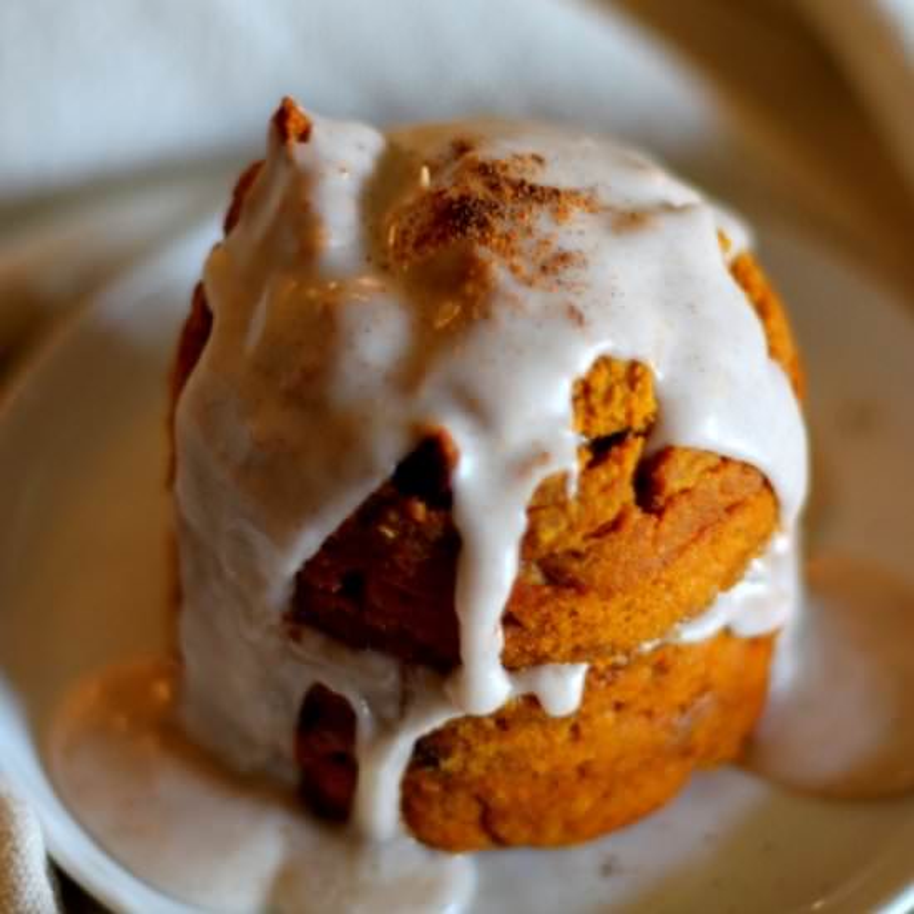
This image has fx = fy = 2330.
[request] Relative to the camera, is the point at (791, 288) nearer than the mini cake?
[reply] No
[request] How much distance lies between the mini cake at (479, 479) and the point at (791, 288), point to point?
[reply] 96 mm
[request] Distance of the point at (791, 781) from the lens?
[reply] 255 mm
[request] Depth of the point at (908, 466) from the viewer?
[reply] 288 mm
[request] Please estimate how far the point at (791, 781) lies from the point at (162, 594).
[reply] 76 mm
[request] please estimate depth for the point at (162, 594)
[reply] 273 mm
